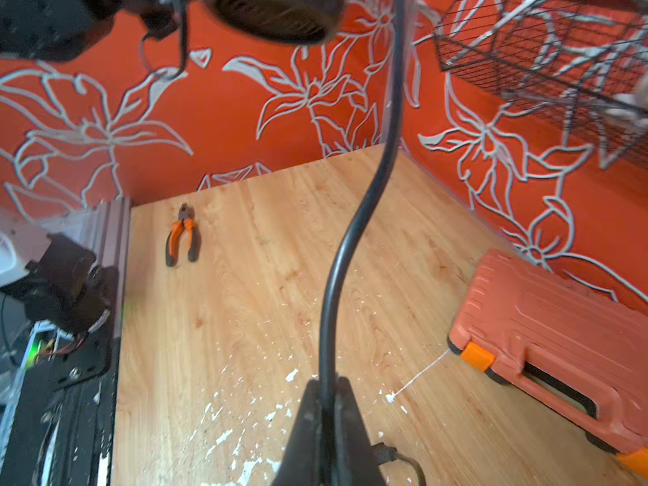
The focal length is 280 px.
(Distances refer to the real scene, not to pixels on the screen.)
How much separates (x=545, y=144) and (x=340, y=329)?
1.519 feet

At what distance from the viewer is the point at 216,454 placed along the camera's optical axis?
35.0cm

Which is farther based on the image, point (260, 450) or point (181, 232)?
point (181, 232)

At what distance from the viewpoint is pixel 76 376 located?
0.404 m

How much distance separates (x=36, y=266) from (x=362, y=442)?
1.484 ft

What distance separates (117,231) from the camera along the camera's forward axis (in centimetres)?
60.6

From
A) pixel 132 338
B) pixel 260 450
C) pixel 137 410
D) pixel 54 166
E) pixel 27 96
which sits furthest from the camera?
pixel 54 166

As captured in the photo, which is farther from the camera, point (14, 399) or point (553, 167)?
point (553, 167)

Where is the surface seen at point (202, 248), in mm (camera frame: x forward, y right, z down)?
(570, -245, 10)

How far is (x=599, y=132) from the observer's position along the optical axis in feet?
1.321

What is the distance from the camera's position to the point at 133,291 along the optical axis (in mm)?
505

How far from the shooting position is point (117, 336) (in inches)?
17.85

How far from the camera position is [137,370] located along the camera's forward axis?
0.416 m

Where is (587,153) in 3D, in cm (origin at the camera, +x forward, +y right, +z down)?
(42.4, 41.2, -13.1)

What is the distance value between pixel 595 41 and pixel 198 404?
0.724 meters

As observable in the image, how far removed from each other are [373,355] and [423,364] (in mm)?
75

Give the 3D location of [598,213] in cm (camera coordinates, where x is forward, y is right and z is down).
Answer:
(43.5, 43.7, -4.4)

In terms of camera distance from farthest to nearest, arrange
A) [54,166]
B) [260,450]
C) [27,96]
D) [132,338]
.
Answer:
[54,166], [27,96], [132,338], [260,450]

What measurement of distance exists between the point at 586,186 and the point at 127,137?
34.31 inches

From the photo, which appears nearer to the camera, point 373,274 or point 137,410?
point 137,410

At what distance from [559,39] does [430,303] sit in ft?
1.413

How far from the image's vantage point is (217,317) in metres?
0.470

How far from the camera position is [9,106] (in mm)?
504
